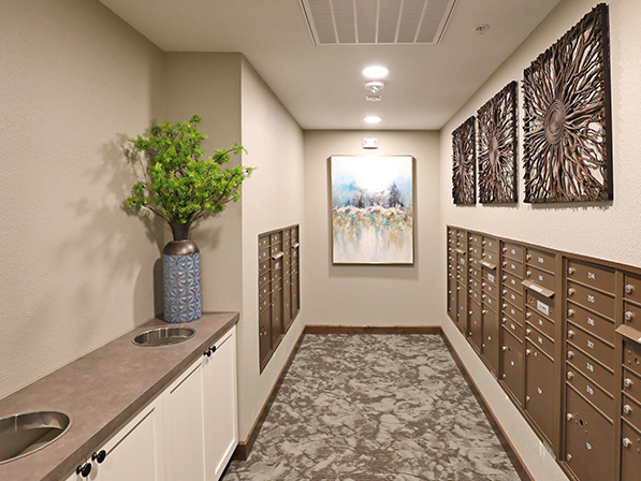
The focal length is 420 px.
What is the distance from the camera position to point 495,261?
270 cm

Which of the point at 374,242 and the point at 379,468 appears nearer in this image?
the point at 379,468

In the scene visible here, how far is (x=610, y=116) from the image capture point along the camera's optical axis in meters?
1.35

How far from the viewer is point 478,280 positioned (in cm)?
316

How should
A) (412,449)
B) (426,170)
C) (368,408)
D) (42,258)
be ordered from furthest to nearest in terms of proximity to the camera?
(426,170) → (368,408) → (412,449) → (42,258)

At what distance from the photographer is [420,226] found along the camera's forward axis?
481 centimetres

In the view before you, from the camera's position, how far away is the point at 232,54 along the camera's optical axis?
7.98 ft

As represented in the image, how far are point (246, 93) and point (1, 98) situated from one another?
1290 mm

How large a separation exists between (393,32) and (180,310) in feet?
5.80

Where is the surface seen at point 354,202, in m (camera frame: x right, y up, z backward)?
(0.40, 0.44, -4.85)

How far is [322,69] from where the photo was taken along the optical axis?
2696 mm

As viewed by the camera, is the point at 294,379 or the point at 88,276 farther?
the point at 294,379

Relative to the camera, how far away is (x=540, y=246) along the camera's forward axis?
196 centimetres

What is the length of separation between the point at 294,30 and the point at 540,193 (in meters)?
1.43

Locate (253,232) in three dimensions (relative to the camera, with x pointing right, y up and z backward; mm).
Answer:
(-416, 51, -2725)

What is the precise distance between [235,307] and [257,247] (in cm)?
47

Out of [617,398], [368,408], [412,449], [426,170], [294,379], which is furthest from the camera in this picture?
[426,170]

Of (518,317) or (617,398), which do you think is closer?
(617,398)

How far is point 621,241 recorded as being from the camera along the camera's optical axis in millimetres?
1311

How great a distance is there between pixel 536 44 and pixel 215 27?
61.2 inches

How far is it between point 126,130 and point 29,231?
2.53 ft

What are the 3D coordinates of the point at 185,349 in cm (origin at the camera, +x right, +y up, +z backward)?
(-57, -47, -186)

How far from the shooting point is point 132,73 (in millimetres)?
2185
